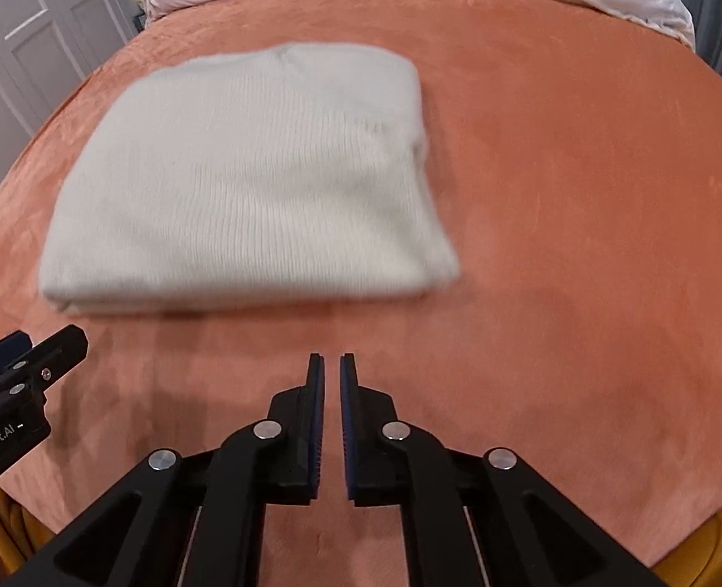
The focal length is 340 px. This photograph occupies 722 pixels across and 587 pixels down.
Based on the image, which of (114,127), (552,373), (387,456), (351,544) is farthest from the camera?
(114,127)

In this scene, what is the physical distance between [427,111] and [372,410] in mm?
245

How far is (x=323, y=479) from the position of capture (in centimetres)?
13.5

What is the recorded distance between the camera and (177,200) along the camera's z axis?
5.92 inches

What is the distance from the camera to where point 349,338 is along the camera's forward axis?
0.166m

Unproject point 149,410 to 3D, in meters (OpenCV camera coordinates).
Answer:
(-0.112, 0.065, 0.152)

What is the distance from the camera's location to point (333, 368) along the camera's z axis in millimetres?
159

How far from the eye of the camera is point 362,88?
0.602 ft

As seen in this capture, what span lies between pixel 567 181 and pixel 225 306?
0.237 m

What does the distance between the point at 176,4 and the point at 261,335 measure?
1106 mm

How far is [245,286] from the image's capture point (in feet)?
0.478

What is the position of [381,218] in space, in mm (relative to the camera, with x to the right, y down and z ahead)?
(9, -33, 151)

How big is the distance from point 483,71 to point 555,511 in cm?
36.3

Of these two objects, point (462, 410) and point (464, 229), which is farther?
point (464, 229)

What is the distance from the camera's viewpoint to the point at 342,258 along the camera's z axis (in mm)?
147

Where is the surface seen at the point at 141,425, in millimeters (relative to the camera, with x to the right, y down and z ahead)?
(-116, 73, 148)

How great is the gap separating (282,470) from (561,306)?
159mm

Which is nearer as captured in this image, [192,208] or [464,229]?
[192,208]

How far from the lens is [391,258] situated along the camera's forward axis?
150 mm

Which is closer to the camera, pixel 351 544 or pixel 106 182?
pixel 351 544

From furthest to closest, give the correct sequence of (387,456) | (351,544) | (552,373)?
(552,373) > (351,544) > (387,456)

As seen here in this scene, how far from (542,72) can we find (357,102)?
27.0cm

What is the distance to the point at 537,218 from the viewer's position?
19.1 cm
